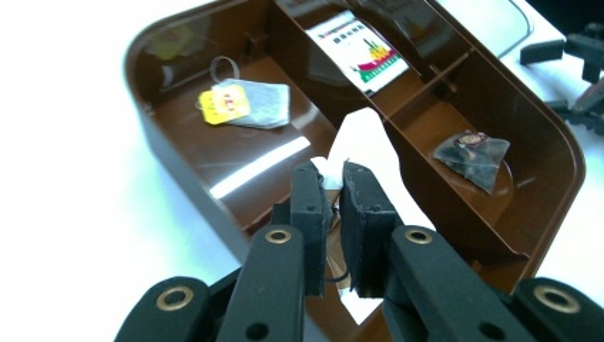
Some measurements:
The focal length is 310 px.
Measured across, the dark sachet located at (x=472, y=156) comes to 48 mm.
As the crow flies, the printed sachet located at (x=361, y=54) to the yellow-tagged tea bag located at (x=245, y=103) is 124 mm.
Seen from the camera, the dark sachet located at (x=472, y=156) lies at a depth of 252 mm.
Ranking the yellow-tagged tea bag located at (x=245, y=103) and the printed sachet located at (x=361, y=54) by depth, the farther comes out as the printed sachet.
